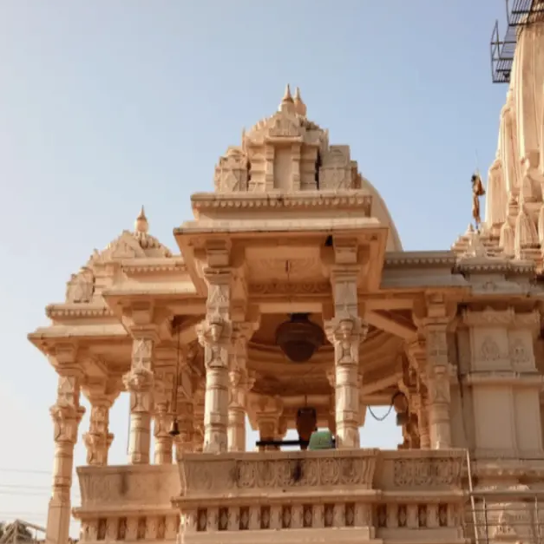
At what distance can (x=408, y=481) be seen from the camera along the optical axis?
39.0ft

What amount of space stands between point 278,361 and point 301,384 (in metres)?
1.65

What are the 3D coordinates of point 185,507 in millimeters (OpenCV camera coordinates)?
(-1113, 3027, 11648)

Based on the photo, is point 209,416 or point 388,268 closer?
point 209,416

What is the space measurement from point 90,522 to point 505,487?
850 cm

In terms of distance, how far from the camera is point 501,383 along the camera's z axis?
707 inches

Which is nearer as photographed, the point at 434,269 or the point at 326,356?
the point at 434,269

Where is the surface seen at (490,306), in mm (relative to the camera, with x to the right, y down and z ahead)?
(4508, 712, 18526)

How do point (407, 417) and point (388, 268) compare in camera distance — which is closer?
point (388, 268)

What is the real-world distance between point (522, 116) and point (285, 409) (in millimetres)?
11351

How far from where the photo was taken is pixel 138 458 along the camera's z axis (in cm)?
1609

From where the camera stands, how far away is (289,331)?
18013 millimetres

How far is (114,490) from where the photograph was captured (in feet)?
40.5

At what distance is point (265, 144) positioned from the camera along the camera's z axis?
49.9 feet

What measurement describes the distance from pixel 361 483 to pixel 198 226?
15.4ft

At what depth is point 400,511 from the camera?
11.8m

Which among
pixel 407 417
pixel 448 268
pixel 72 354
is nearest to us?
pixel 448 268

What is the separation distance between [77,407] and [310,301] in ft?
20.6

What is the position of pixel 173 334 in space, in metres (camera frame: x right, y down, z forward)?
(-1.95, 1.24, 18.10)

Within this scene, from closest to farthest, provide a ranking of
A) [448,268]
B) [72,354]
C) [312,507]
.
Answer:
[312,507] < [448,268] < [72,354]

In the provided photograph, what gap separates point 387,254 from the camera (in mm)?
16443

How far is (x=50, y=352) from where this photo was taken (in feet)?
63.4

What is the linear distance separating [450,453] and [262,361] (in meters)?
11.2
